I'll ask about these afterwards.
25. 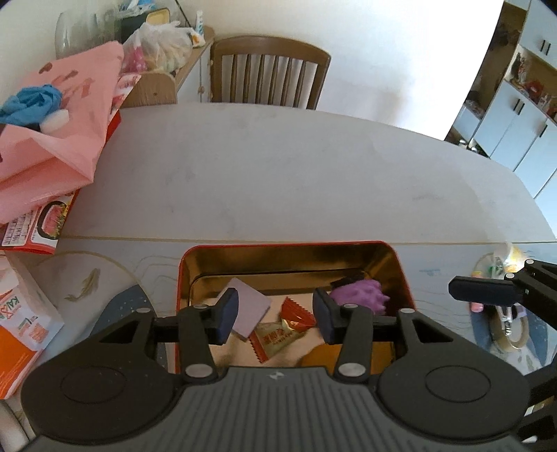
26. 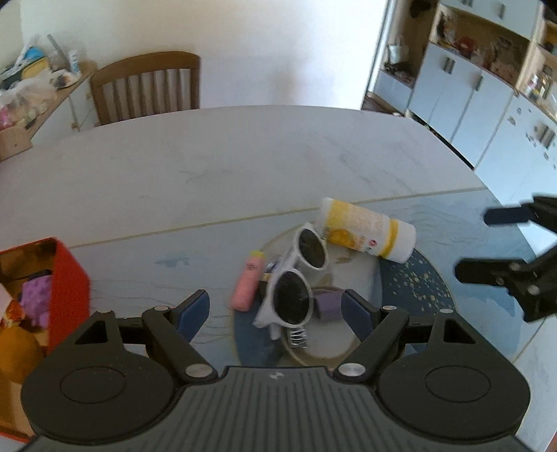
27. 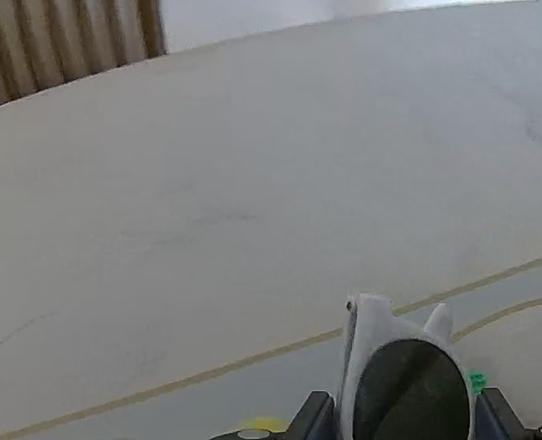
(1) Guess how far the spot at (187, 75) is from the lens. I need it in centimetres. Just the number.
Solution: 44.4
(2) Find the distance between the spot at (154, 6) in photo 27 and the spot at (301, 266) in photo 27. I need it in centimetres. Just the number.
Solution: 79.6
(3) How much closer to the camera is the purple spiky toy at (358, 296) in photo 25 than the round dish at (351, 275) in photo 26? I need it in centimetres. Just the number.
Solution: 6.2
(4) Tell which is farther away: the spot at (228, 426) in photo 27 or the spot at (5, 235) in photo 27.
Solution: spot at (5, 235) in photo 27
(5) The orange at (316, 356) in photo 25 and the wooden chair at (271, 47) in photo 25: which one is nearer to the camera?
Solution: orange
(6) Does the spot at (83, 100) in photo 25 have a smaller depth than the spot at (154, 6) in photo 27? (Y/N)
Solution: Y
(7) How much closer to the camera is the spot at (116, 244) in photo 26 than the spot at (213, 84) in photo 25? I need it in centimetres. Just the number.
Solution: 62.6
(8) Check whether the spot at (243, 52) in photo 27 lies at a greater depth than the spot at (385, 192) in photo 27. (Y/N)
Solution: Y
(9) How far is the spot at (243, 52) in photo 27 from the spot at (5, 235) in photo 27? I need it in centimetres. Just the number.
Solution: 22.9
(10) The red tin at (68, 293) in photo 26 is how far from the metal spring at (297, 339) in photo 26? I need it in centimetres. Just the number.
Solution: 19.8
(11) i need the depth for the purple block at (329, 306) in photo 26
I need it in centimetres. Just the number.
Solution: 19.6
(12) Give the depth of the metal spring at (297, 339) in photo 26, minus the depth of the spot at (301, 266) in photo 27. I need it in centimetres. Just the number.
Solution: -10.5
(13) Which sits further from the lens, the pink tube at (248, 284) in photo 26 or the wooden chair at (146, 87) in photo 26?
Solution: wooden chair
